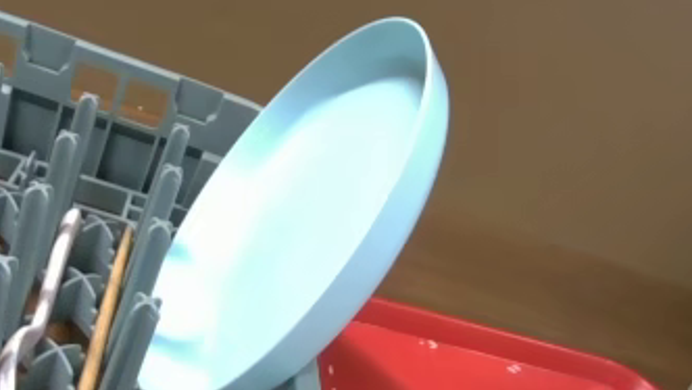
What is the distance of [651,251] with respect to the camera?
768 millimetres

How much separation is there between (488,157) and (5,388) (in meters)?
0.529

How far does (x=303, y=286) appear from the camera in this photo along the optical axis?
0.919 feet

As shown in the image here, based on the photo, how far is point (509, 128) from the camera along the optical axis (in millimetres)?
667

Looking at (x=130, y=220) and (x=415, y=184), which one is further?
(x=130, y=220)

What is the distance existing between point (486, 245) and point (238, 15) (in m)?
0.312

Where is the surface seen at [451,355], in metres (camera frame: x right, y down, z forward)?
(0.070, 0.109, 0.465)

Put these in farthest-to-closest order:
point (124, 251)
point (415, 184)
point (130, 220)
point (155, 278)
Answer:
1. point (130, 220)
2. point (124, 251)
3. point (155, 278)
4. point (415, 184)

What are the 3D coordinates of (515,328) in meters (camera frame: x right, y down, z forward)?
(0.131, 0.105, 0.543)

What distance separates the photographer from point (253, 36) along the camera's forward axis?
585 mm

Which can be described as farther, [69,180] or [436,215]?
[436,215]

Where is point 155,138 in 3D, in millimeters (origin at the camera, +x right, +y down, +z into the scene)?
(-123, -36, 426)

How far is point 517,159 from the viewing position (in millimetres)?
685

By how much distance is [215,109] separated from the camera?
425 mm

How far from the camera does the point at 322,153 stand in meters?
0.327

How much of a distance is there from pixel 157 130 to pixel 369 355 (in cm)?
19.5

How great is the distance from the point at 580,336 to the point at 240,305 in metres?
0.366

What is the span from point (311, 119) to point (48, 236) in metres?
0.145

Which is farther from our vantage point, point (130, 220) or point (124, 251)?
point (130, 220)

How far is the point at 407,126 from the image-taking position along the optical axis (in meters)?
0.276

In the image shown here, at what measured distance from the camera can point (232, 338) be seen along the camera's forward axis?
29.6 centimetres

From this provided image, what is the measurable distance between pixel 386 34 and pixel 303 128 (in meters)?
0.071

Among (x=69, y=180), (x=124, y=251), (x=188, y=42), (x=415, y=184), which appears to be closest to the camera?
(x=415, y=184)
